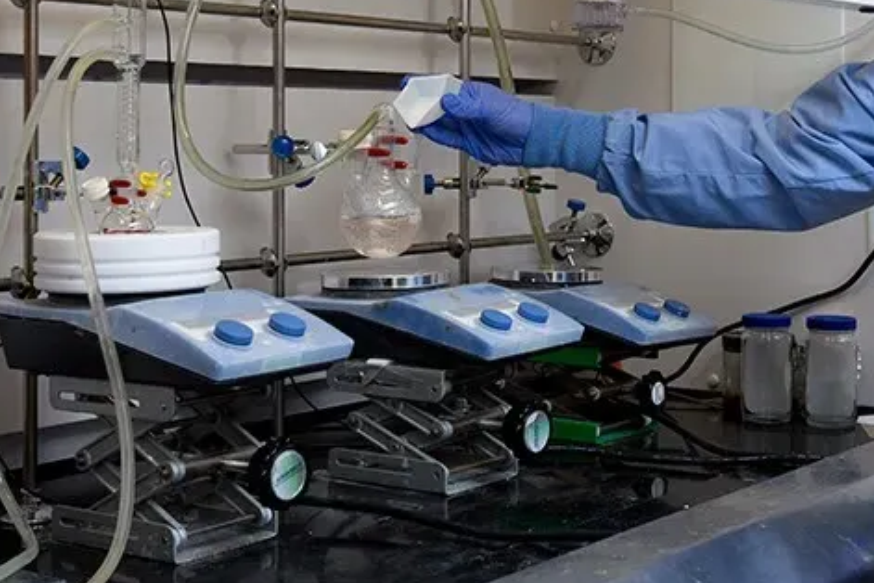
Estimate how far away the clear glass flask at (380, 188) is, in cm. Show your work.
Opposite edges: (382, 119), (382, 259)
Actual size: about 20.0 cm
Size in the image = 259 - 119 = 140 px
Focal length: about 1460 px
Depth = focal length * actual size / size in the image = 1460 * 20.0 / 140 = 208.6 cm
